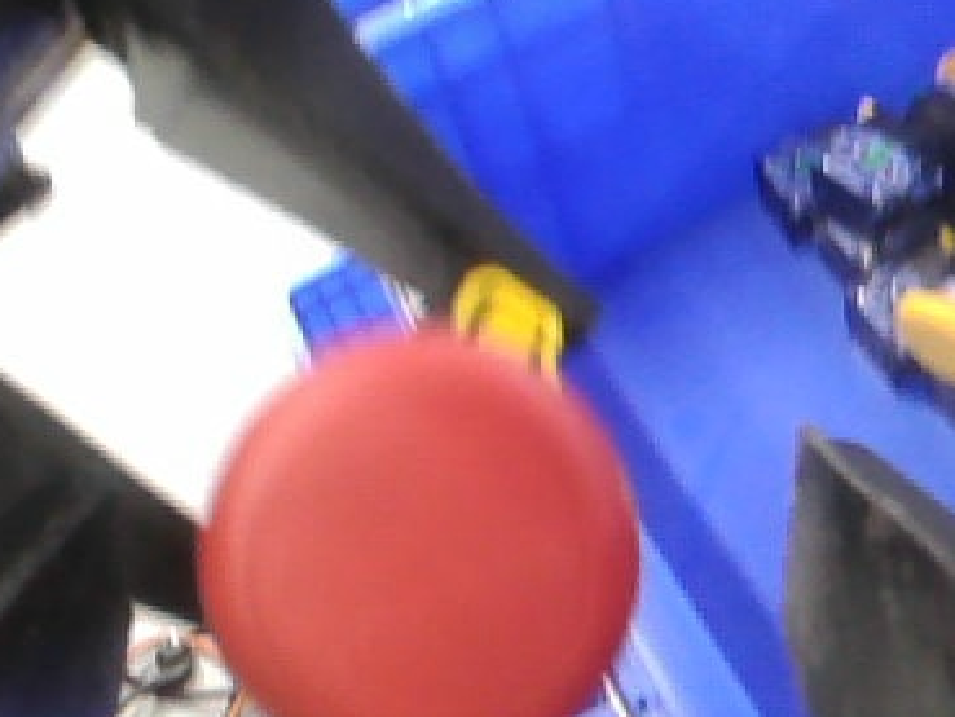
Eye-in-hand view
Q: Find: distance between gripper tips and the red button seen at 423,534.
A: 0.9 cm
